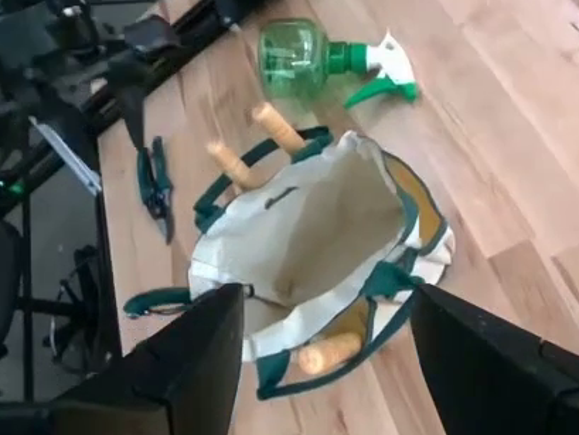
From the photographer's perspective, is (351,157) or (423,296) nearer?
(423,296)

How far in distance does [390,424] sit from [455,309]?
1.157ft

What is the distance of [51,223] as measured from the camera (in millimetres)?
2458

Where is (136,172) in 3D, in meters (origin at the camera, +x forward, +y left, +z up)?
(0.699, 0.234, 0.069)

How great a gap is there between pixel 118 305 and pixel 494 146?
1.674ft

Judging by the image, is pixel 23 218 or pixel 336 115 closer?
pixel 336 115

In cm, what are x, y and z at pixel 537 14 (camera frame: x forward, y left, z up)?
(43.8, -24.0, 19.6)

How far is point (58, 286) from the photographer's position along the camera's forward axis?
2.213 meters

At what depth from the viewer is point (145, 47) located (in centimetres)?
38.6

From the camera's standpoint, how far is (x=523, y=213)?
39.1cm

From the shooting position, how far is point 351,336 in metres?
0.312

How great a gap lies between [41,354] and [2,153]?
1.779m

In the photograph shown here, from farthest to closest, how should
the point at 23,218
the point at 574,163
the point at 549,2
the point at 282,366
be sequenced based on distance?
the point at 23,218, the point at 549,2, the point at 574,163, the point at 282,366

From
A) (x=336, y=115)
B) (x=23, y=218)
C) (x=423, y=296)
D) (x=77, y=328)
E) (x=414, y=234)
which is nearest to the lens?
(x=423, y=296)

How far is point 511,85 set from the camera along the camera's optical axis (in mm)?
431

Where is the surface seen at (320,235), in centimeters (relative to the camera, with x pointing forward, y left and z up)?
(44.6, -3.1, -1.8)

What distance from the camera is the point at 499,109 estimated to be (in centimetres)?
43.0

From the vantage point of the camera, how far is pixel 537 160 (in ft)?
1.304

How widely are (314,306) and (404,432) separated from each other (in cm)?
15.6

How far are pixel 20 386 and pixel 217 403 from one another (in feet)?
7.700

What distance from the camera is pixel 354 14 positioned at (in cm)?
56.2

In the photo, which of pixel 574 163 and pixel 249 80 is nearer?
pixel 574 163

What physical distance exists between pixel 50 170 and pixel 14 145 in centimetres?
267.3
